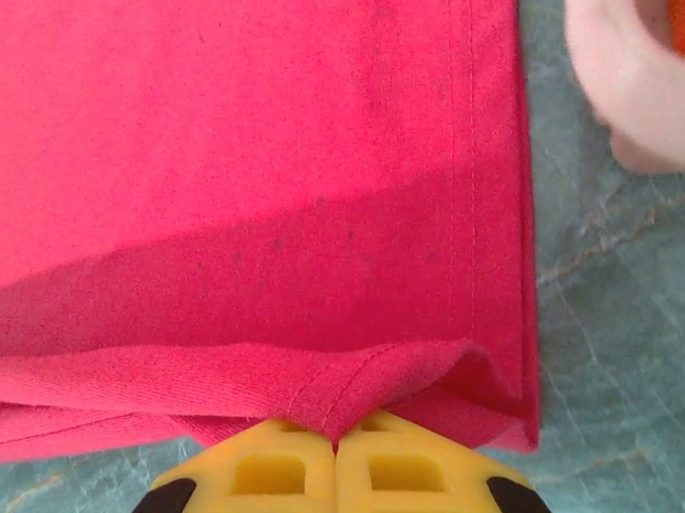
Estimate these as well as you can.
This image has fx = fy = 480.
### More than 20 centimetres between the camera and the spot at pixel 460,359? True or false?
False.

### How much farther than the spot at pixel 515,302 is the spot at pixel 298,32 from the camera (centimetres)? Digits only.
3.5

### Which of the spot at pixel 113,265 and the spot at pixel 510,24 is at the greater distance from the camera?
spot at pixel 113,265

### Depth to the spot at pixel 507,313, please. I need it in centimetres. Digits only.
13.2

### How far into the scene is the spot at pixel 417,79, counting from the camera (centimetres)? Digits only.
14.5

